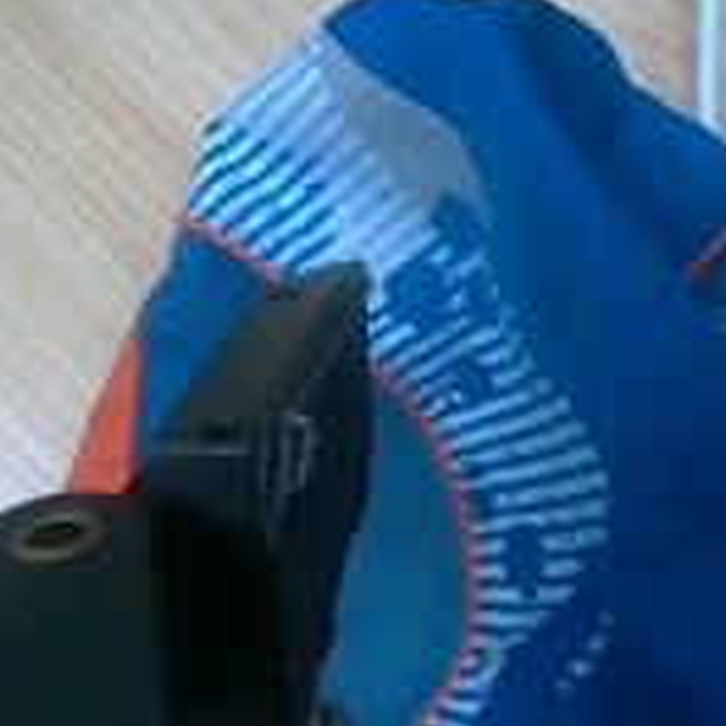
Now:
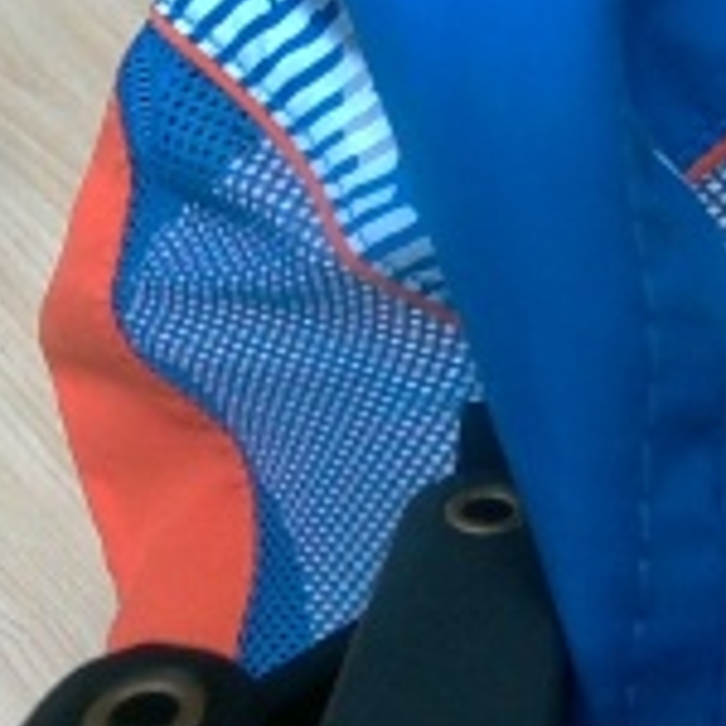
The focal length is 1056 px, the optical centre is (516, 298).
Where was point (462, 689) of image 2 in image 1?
on the gripper
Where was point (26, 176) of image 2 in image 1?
out of view
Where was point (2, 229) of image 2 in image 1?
out of view
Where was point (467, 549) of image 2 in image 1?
on the gripper
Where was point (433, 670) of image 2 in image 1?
on the gripper
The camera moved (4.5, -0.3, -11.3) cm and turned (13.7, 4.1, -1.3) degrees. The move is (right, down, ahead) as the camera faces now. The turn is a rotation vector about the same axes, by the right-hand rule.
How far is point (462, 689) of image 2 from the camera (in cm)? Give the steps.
In image 1: it moves with the camera, so can't triangulate
Depth by eye: about 6.0 cm
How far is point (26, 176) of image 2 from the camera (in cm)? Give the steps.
In image 1: out of view, so can't triangulate
Depth by eye: about 39.9 cm
